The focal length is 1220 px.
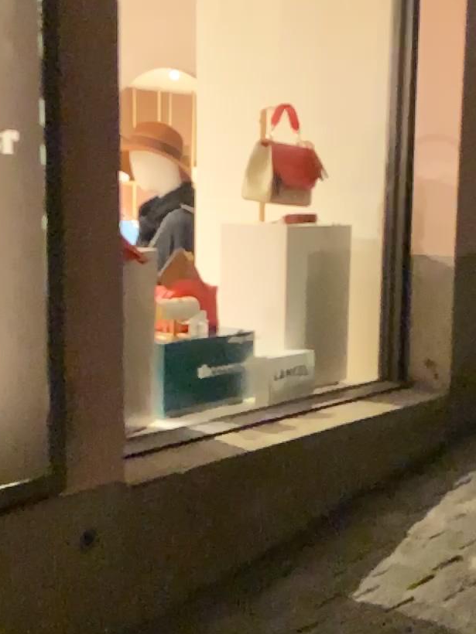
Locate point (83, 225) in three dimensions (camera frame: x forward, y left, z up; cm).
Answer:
(242, 30, 18)

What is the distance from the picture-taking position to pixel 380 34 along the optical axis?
3790 millimetres

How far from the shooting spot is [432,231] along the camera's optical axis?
370 cm

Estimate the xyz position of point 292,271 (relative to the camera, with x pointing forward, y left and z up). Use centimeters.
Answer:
(372, -17, 14)

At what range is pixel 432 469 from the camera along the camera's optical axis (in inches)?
138

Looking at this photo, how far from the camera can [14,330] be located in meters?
2.31

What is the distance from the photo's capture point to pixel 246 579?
2.84 m

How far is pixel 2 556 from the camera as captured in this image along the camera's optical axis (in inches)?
91.8

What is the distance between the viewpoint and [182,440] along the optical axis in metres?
2.93

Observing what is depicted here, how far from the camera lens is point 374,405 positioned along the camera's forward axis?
3.41m

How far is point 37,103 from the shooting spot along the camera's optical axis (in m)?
2.33
